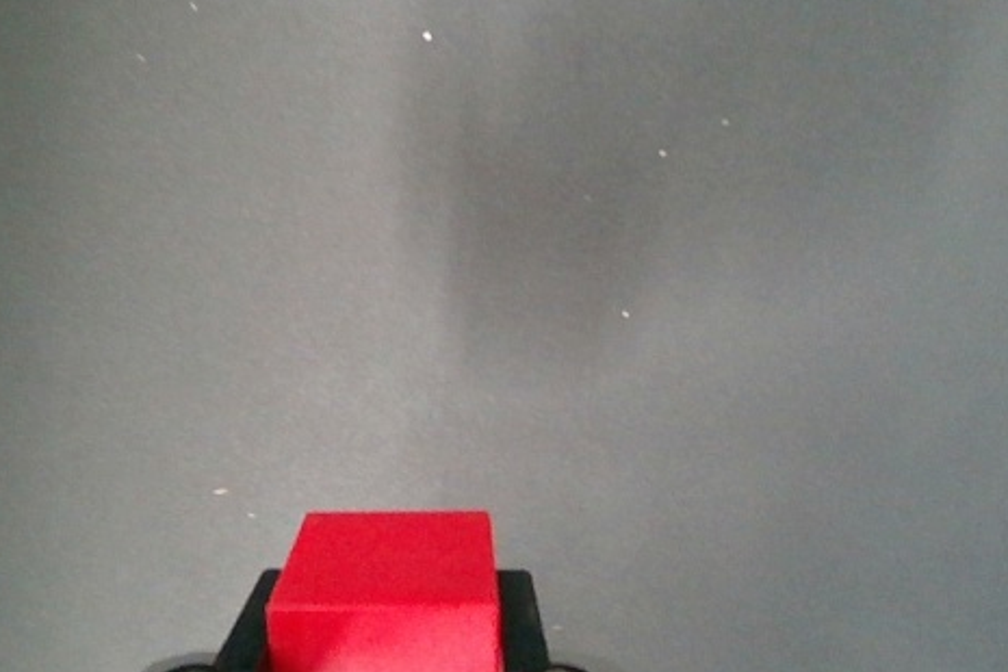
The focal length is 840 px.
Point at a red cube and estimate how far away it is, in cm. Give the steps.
Position in the image: (380, 647)
Edges: (269, 657), (501, 657)
Apparent size = 501 - 269 = 232 px
True size: about 3.5 cm
Distance = focal length * true size / apparent size = 840 * 3.5 / 232 = 12.7 cm
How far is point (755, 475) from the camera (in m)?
0.243
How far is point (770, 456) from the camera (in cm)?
24.1
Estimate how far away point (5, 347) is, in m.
0.250
